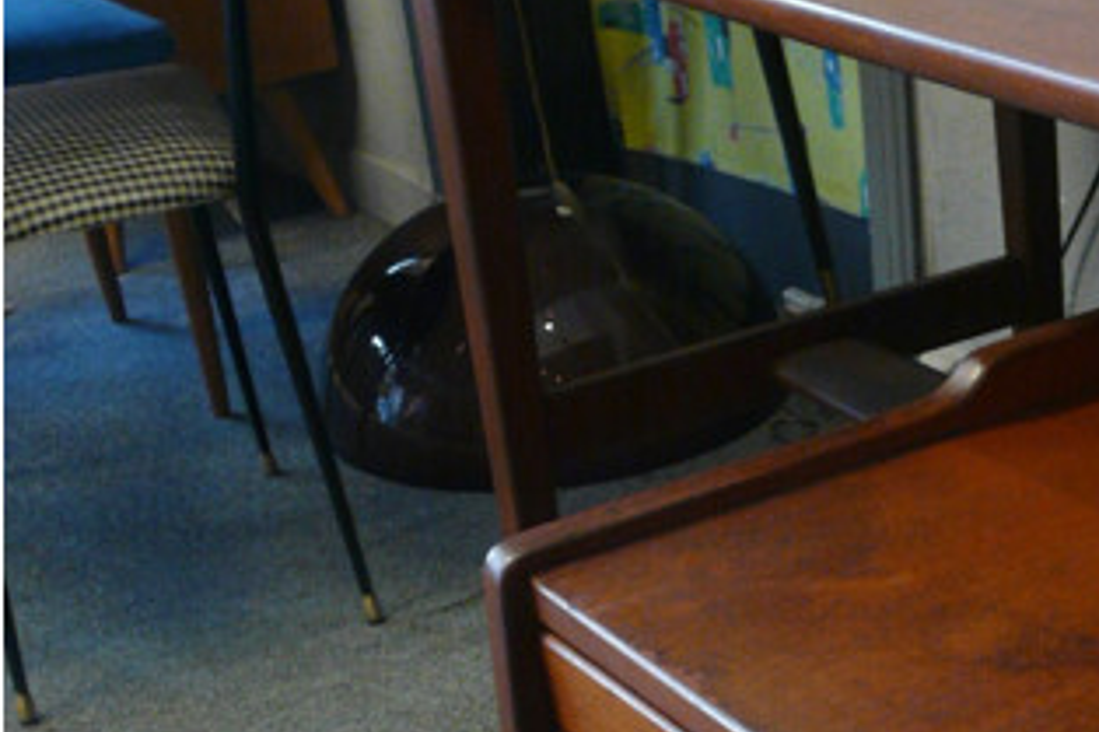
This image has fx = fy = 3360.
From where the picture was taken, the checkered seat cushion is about 3.7 meters away.
